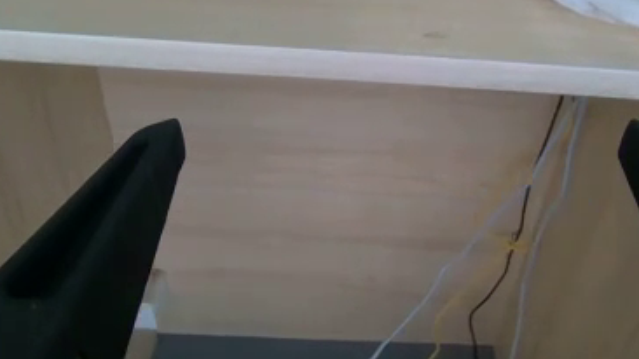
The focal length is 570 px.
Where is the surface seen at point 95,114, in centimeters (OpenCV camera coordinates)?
(-33.3, -9.8, 87.8)

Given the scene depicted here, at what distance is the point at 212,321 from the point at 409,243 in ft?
1.59

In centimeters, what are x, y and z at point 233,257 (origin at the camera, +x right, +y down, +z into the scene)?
(-16.4, 15.0, 112.4)

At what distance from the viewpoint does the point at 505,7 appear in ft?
1.25

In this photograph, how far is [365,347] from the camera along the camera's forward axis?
120.9cm

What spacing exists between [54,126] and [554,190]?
2.451 feet

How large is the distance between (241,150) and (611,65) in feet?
2.29

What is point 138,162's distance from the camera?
4.61 inches

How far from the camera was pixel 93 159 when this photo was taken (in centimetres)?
88.9

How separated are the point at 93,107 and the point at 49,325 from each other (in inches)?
33.58

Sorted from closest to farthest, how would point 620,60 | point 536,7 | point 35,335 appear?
point 35,335 → point 620,60 → point 536,7

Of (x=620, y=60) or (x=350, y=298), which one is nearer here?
(x=620, y=60)

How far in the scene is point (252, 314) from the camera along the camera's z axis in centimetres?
123.6

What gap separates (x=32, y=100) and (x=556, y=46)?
0.62 m

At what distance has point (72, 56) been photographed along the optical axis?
33.0cm

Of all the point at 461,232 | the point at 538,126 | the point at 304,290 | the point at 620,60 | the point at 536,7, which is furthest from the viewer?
the point at 304,290

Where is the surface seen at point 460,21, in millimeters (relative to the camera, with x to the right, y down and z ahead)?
(91, -102, 361)

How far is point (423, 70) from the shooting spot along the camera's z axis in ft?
1.07

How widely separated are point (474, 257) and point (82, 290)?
102.4cm

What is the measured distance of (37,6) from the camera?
14.01 inches

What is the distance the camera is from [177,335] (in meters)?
1.25

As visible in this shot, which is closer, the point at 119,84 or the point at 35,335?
the point at 35,335

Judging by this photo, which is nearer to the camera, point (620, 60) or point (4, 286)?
point (4, 286)
